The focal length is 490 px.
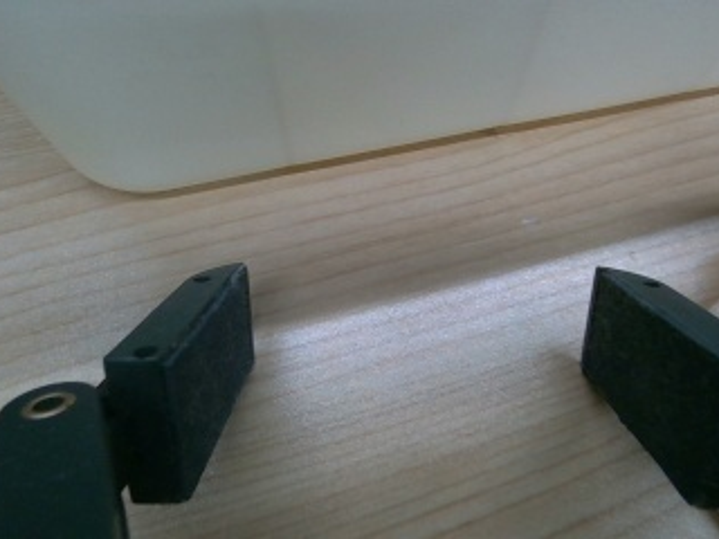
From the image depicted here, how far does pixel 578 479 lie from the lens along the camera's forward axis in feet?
0.30

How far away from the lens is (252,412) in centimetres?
10.1

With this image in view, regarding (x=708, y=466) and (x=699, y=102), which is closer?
(x=708, y=466)

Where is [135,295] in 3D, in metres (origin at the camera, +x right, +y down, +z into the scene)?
(-0.052, 0.006, 0.114)

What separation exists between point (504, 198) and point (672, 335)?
0.06 m

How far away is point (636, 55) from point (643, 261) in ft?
0.17

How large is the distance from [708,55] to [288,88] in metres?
0.11

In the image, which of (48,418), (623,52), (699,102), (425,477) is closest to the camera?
(48,418)

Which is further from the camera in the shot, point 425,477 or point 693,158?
point 693,158

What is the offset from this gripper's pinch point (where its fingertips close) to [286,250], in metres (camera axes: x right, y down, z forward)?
(-0.030, -0.012, 0.006)

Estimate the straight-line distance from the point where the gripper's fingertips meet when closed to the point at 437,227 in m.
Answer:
0.02

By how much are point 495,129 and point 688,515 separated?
101 mm

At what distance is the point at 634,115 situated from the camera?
5.48 inches

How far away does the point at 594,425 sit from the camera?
98mm

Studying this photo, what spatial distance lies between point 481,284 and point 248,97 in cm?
6.6

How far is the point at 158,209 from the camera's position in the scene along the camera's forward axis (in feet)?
0.41

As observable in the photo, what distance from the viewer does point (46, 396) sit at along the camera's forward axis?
2.49 inches

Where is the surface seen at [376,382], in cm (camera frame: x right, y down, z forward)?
(0.4, 2.4, 10.3)

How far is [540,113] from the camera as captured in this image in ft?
0.42

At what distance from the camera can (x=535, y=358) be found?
105 mm

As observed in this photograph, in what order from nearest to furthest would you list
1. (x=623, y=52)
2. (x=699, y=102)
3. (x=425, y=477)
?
(x=425, y=477) → (x=623, y=52) → (x=699, y=102)

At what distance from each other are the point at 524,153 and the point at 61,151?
0.378 ft

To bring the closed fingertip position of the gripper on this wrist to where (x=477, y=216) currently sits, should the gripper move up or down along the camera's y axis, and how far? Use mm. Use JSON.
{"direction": "up", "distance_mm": 21}

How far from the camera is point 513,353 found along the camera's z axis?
106 mm

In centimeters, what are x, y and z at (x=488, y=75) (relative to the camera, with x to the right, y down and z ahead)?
(3.0, -4.5, 11.2)

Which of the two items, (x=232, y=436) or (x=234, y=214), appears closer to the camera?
(x=232, y=436)

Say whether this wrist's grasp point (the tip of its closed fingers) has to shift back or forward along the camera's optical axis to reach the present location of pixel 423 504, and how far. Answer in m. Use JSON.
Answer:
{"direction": "back", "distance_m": 0.021}
